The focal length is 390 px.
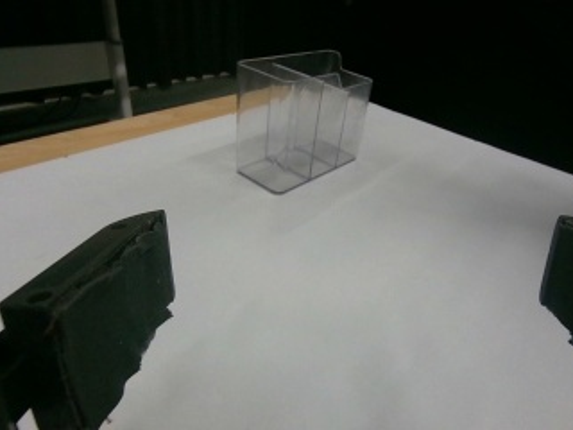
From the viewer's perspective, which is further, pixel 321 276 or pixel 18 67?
pixel 18 67

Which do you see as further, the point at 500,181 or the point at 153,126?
the point at 153,126

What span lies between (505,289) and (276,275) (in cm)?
16.8

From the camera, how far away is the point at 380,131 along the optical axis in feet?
1.635

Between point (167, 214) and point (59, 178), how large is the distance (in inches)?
4.16

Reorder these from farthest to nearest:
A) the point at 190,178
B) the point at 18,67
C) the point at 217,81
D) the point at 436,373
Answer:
the point at 217,81 → the point at 18,67 → the point at 190,178 → the point at 436,373

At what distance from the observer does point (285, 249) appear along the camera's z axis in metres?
0.290

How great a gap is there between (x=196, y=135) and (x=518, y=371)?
370 millimetres

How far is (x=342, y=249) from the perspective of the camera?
0.295 m

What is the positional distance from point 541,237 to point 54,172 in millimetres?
432

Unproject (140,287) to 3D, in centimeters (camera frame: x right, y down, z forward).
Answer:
(-2.9, 1.5, 8.1)

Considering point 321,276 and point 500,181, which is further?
point 500,181

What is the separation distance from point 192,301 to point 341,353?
95 mm

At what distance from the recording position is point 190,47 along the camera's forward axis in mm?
2408

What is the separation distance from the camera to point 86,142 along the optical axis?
0.447m

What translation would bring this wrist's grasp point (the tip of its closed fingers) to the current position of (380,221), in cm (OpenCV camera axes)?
(6.2, -0.2, 21.9)

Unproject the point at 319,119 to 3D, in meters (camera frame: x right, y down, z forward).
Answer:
(0.030, -0.084, 0.341)

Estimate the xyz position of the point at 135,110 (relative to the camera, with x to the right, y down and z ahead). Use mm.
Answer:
(-800, -558, 2144)

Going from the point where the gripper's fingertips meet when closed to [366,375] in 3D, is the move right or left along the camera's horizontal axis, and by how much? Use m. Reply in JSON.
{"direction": "right", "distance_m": 0.024}

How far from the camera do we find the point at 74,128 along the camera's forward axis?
1.870m

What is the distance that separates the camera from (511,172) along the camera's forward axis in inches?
17.05

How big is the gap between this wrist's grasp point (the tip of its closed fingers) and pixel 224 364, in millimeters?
131

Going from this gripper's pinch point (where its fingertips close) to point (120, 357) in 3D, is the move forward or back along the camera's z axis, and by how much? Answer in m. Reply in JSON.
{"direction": "back", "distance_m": 0.037}

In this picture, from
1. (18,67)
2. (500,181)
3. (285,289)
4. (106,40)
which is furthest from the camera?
(106,40)

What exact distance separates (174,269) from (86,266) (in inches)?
7.89

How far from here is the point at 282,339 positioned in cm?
22.4

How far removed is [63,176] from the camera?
34.7 cm
